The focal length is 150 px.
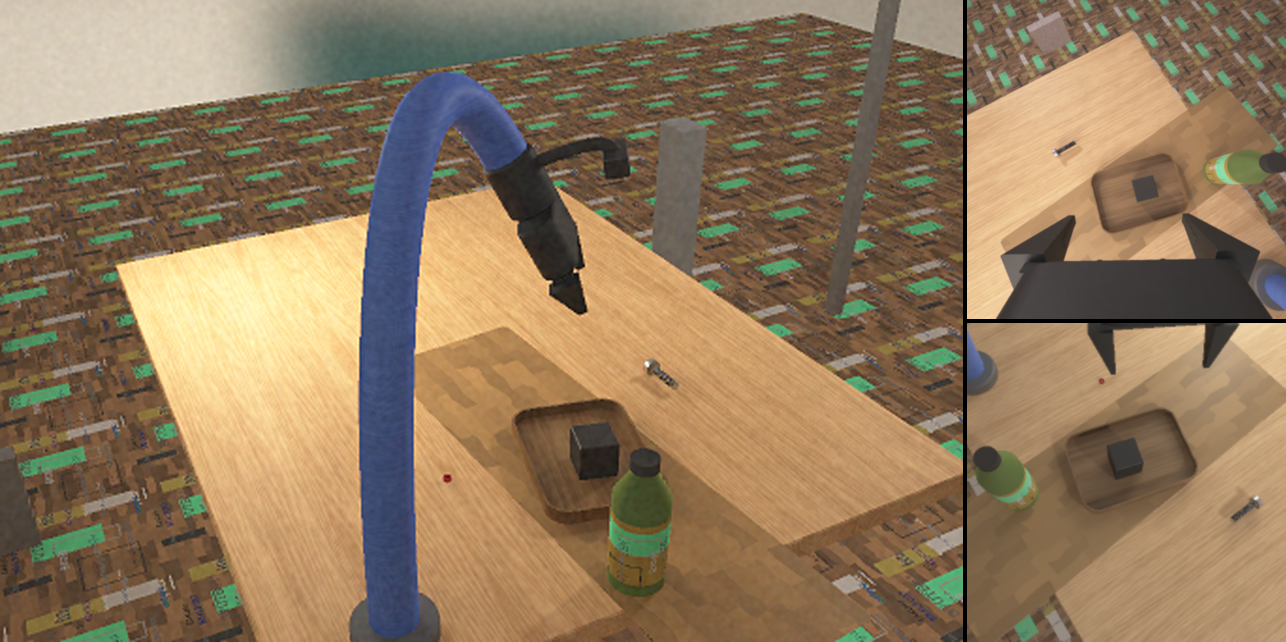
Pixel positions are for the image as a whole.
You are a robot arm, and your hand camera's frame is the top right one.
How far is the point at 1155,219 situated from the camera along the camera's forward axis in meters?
0.34

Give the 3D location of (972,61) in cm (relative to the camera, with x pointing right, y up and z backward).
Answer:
(-149.1, 94.2, -142.3)

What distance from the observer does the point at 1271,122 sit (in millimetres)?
1265

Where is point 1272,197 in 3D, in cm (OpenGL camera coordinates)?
(115.2, -30.0, -116.9)

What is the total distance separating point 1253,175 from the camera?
0.24 m

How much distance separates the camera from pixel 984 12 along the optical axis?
151.3cm

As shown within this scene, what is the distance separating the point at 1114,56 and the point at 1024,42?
5.388 feet

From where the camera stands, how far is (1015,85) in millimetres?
1373

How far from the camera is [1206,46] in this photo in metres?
1.40

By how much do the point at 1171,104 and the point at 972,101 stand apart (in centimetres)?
185.2

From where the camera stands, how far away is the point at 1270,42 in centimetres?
138.7

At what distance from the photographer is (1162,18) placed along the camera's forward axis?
4.778 feet

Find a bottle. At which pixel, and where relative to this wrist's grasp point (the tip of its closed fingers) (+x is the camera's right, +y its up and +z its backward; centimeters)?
(1243, 167), offset (19.2, 4.1, -10.9)

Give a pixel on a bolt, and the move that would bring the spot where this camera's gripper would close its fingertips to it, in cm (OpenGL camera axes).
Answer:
[1063, 149], offset (-16.0, 7.9, -23.1)

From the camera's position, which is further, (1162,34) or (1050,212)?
(1162,34)

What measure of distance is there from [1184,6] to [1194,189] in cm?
198.8

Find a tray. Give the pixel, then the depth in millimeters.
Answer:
[1122,197], 357 millimeters

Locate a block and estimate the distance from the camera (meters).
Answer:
[1144,189], 0.312 meters

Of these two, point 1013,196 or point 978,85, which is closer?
point 1013,196

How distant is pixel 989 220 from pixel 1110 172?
0.31m

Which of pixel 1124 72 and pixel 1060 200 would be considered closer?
pixel 1060 200
